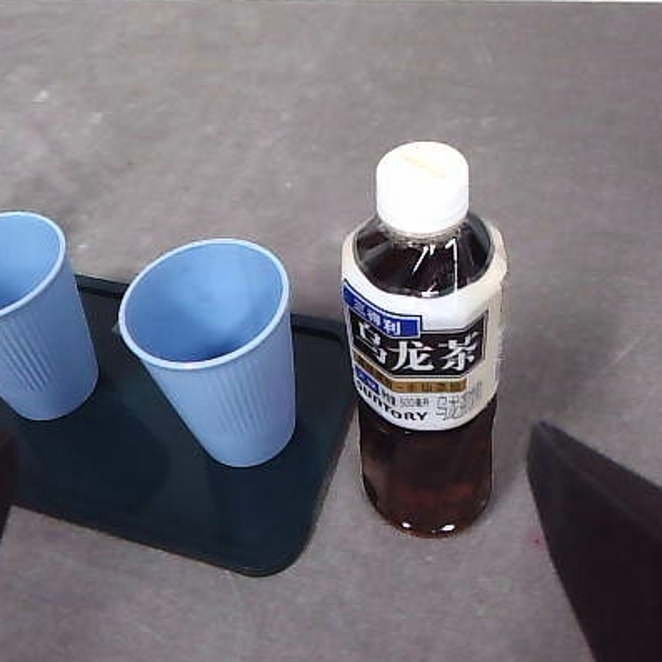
- Which is narrower when measured in real life, the cap seen at x=422, y=179 or the bottle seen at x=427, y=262?
= cap
- If the robot picked up the tray seen at x=115, y=467, which horizontal direction would it need to carry it to reach the cap seen at x=422, y=179?
= right
- To bring the tray seen at x=115, y=467 to the bottle, should the robot move it toward the left or the right side of the image?
= right
- Which vertical direction in the frame gets the cap seen at x=422, y=179 over to the tray seen at x=115, y=467?
= down
- Against the tray seen at x=115, y=467, is the bottle nearer to or farther from the camera? Reply closer or farther.
= closer
- In the image, is the bottle down or up with respect to the tray seen at x=115, y=467?
= up
- What depth direction, closer to the camera or farther from it, takes the tray seen at x=115, y=467 to the cap seen at x=422, y=179?
= closer
